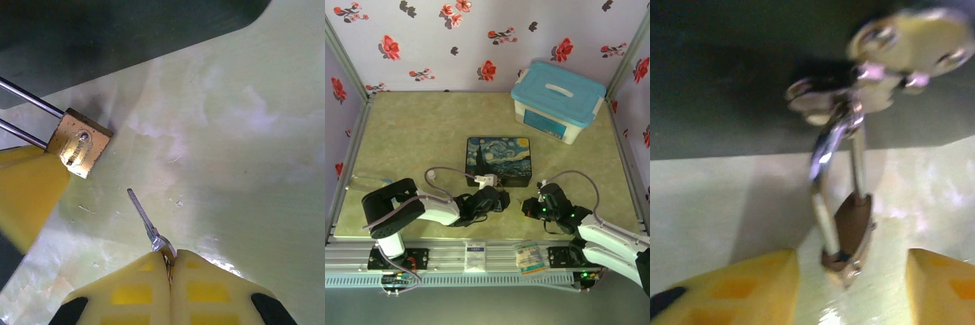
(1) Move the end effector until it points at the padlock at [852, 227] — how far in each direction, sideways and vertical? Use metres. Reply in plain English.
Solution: It needs 0.00 m right and 0.01 m up.
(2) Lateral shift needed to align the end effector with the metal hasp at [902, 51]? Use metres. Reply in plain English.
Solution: 0.01 m right or so.
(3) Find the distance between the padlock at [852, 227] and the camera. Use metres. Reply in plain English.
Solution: It's 0.09 m away.
